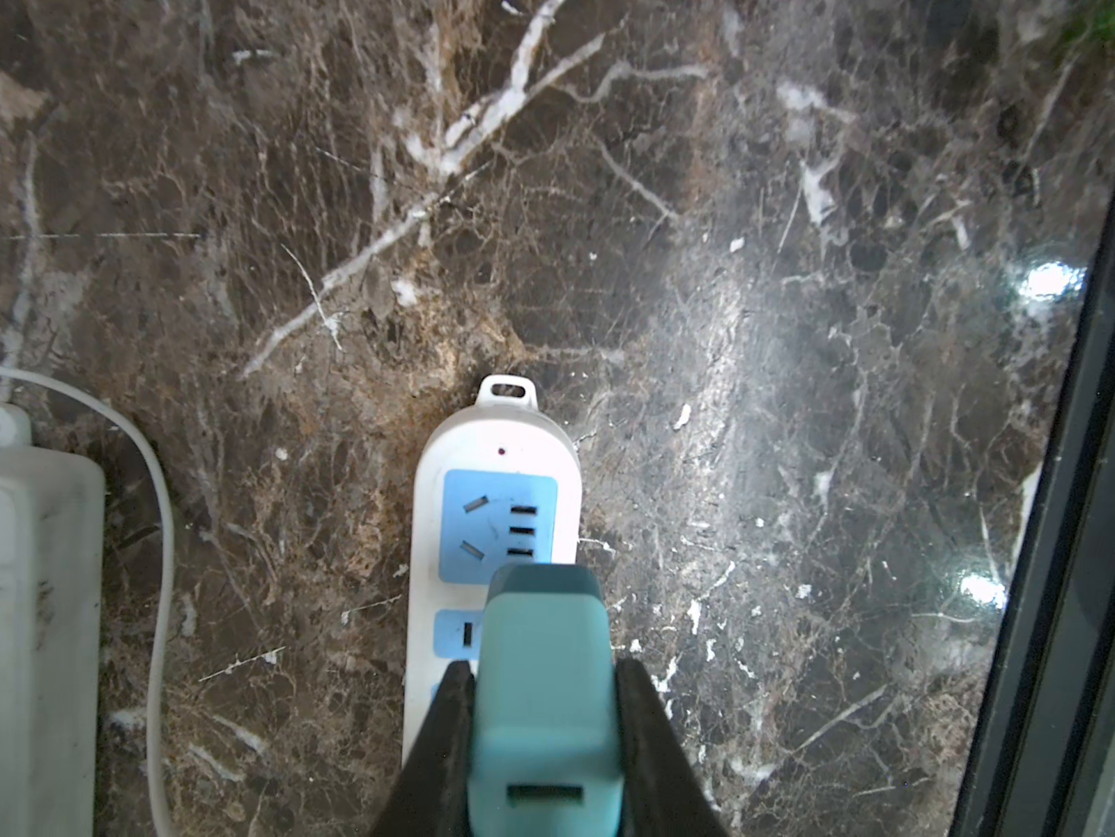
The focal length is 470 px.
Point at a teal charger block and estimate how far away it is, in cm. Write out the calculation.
Pixel: (546, 757)
Edge pixels: (475, 700), (616, 700)
Apparent size = 616 - 475 = 141 px
Physical size: about 2.4 cm
Depth = focal length * physical size / apparent size = 470 * 2.4 / 141 = 8.0 cm
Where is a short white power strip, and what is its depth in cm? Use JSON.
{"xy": [500, 472], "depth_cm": 13.8}
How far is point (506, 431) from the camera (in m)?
0.136
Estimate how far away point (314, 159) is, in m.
0.148
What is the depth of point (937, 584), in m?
0.185
